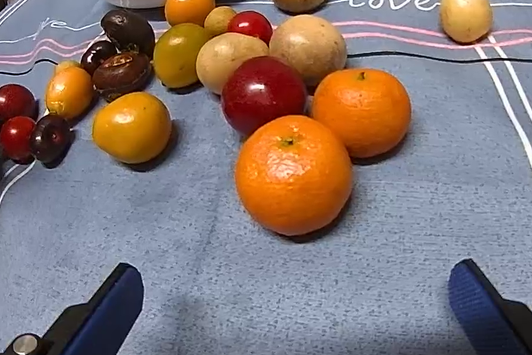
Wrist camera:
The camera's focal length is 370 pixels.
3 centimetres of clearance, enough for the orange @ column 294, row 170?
nope
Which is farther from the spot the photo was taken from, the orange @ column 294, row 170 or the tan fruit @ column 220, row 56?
the tan fruit
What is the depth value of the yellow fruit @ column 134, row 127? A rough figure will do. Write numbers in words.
seventeen centimetres
